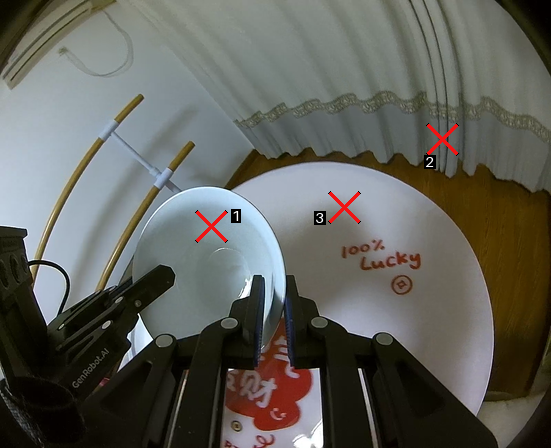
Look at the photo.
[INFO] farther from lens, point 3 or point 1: point 3
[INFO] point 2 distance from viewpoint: 668 millimeters
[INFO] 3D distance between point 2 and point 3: 875 millimeters
